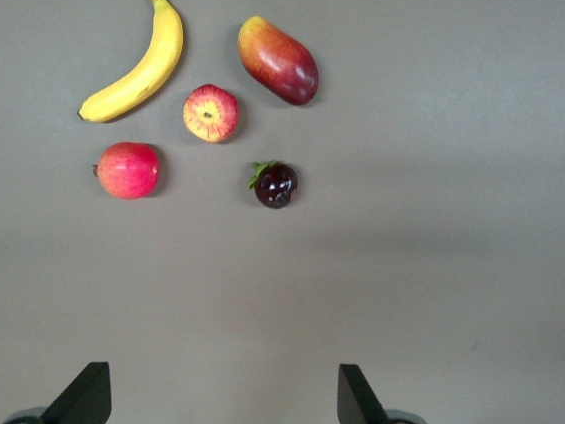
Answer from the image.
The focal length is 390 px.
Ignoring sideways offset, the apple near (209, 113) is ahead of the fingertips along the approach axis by 32.5 cm.
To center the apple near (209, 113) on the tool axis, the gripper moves 3.7 cm to the left and 18.5 cm up.
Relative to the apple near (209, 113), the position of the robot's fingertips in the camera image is lower.
